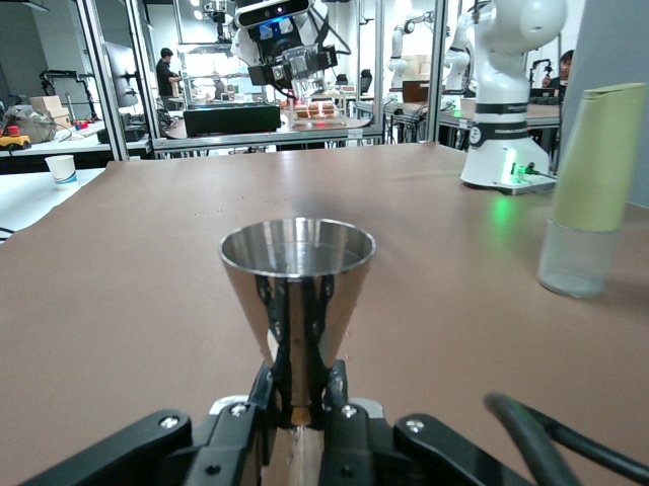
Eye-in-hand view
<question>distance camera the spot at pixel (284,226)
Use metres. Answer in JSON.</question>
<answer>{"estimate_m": 0.135}</answer>
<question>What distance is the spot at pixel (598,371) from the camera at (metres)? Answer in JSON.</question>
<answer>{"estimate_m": 0.354}</answer>
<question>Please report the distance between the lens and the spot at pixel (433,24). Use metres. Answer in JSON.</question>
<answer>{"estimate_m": 1.420}</answer>
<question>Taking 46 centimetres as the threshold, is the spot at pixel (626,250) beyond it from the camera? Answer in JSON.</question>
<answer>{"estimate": true}</answer>
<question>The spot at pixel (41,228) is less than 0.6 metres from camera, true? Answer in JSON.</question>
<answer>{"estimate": false}</answer>
